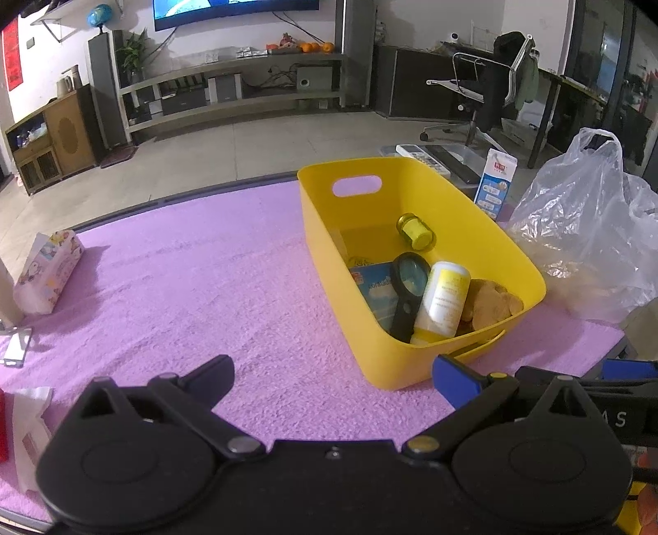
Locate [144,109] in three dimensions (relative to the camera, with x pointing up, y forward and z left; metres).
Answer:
(1.299, 1.689, 1.438)

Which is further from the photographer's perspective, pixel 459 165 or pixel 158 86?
pixel 158 86

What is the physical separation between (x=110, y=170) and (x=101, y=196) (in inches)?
14.65

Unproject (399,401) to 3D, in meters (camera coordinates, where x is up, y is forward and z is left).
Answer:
(-0.122, 0.291, -0.066)

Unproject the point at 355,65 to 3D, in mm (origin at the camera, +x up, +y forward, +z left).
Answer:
(1662, 1915, -157)

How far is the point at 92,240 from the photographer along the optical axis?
0.45 meters

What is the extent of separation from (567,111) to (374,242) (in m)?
3.18

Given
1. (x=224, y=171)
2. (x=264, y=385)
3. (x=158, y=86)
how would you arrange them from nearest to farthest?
(x=264, y=385) → (x=224, y=171) → (x=158, y=86)

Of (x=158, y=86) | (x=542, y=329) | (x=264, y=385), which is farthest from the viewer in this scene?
(x=158, y=86)

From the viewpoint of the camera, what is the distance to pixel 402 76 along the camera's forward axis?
6.053 ft

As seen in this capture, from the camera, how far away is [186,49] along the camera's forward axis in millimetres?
1551

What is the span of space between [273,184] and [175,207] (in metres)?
0.20

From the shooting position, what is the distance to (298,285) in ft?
1.30

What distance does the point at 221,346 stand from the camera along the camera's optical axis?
32.8cm

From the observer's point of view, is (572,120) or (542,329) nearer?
(542,329)

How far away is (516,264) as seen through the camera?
29.5cm

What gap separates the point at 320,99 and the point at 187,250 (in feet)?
7.21

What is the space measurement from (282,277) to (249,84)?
2216 mm

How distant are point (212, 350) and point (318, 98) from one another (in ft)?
7.72

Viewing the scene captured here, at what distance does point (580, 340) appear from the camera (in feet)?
1.11

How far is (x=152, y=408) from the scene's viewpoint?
74 mm

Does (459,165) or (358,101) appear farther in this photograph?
(358,101)

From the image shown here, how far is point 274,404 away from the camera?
28.5cm
